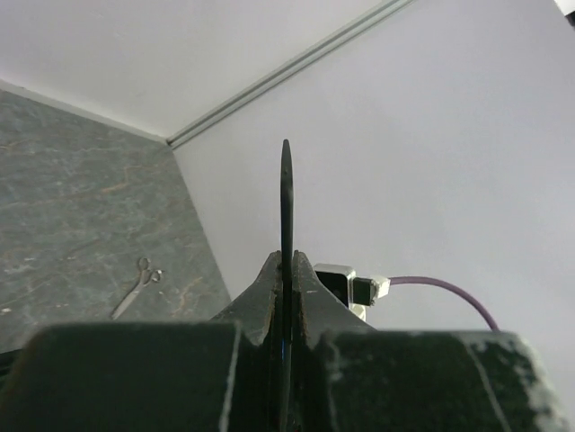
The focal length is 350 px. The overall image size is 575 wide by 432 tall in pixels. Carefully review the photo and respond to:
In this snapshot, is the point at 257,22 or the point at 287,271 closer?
the point at 287,271

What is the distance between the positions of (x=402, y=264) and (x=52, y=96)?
776 millimetres

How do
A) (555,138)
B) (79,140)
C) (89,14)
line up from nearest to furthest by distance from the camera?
1. (89,14)
2. (79,140)
3. (555,138)

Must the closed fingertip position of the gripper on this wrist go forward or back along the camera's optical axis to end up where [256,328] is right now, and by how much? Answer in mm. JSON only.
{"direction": "back", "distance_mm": 75}

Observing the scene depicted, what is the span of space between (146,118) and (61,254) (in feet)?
1.415

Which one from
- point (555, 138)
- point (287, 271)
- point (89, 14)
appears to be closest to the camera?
point (287, 271)

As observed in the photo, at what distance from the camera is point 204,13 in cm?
62.6

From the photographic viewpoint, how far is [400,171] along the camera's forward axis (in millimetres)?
799

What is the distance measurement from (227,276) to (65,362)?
904 millimetres

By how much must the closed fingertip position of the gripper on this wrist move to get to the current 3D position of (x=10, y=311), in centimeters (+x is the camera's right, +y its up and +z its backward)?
(-34.2, -9.6, -27.4)

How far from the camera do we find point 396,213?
0.799 m

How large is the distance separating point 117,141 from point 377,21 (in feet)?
2.137

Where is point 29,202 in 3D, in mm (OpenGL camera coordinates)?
(-384, 22, -508)

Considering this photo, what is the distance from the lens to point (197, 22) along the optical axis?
63.7 centimetres

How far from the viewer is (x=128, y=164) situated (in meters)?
0.752

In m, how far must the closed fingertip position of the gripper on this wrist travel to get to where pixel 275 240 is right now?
0.741

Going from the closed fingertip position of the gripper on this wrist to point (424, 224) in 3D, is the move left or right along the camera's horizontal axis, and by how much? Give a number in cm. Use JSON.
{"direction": "right", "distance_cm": 29.4}

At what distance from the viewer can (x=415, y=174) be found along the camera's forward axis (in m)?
0.788

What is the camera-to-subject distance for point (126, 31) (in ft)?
1.926

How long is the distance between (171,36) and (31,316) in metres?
0.511

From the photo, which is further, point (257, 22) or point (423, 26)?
point (423, 26)

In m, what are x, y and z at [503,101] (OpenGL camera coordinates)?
(0.445, 0.245, -0.735)

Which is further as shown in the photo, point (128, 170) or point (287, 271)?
point (128, 170)

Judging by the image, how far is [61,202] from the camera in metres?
0.556

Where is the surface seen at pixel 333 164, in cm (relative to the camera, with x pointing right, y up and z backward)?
(9.9, 12.8, -85.0)

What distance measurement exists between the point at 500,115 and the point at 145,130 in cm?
81.5

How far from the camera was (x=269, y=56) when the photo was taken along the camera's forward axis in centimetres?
82.1
